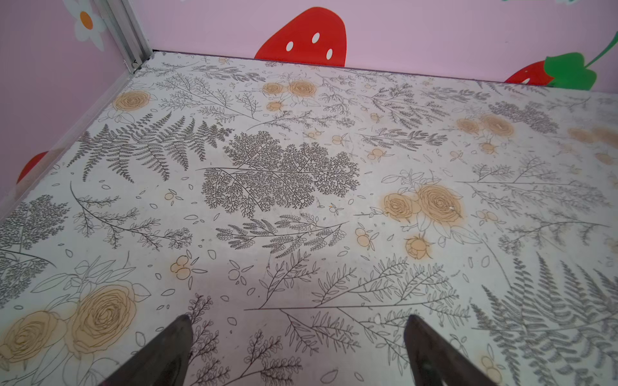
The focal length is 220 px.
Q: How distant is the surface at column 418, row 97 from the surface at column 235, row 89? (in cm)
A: 25.6 cm
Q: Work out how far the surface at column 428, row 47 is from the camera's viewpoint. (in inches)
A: 13.8 in
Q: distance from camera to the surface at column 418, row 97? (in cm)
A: 30.5 cm
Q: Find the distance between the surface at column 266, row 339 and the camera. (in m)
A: 0.139 m
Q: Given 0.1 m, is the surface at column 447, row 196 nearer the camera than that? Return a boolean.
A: false
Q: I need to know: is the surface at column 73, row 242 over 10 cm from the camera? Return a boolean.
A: true
